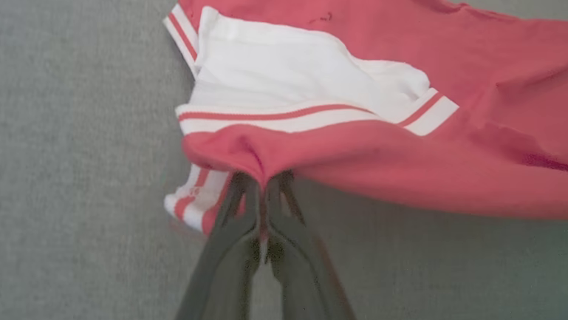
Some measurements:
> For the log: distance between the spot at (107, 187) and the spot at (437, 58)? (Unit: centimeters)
About 25.2 centimeters.
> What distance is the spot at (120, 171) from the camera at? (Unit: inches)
That's 6.7 inches.
